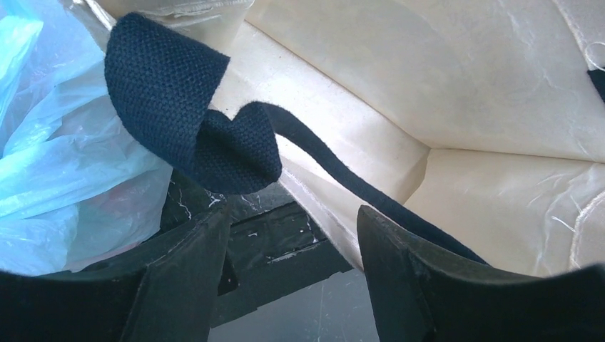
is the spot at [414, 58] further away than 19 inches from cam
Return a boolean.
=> False
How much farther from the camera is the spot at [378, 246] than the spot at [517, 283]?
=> Approx. 2.8 inches
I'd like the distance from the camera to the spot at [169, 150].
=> Approx. 4.2 inches
